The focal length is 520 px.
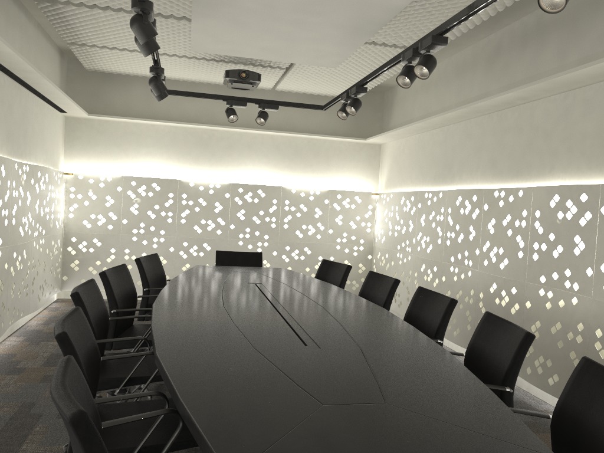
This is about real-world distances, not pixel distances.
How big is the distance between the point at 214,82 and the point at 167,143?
2.93 feet

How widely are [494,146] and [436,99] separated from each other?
1.20m

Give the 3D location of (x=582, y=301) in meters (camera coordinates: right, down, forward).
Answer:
(1.65, 0.44, 3.07)

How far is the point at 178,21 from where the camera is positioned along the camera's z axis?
3.87m

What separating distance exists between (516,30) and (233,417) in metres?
3.73

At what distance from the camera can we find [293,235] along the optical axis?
6.23 metres

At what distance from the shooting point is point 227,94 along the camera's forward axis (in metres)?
6.14

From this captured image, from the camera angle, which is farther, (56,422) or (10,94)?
(10,94)

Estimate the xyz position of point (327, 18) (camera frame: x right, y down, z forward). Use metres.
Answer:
(0.13, -1.07, 2.68)

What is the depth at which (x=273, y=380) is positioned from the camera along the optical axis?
5.15 ft

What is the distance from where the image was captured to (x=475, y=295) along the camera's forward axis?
13.7 ft

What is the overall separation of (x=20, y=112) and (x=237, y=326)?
3.16 metres

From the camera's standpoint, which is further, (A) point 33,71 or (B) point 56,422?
(A) point 33,71

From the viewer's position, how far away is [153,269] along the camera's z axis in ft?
12.9

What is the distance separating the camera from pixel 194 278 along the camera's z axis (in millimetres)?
3554

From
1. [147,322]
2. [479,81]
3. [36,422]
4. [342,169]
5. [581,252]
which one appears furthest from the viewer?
[342,169]

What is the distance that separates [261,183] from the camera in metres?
6.28

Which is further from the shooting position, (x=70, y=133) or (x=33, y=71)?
(x=70, y=133)

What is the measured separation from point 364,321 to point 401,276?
133 inches

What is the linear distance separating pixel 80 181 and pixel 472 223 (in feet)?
13.5

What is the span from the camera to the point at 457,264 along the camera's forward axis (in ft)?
14.8

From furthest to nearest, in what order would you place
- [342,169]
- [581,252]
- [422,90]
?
[342,169]
[422,90]
[581,252]

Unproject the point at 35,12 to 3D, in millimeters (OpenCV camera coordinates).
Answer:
(-2232, -1788, 4375)
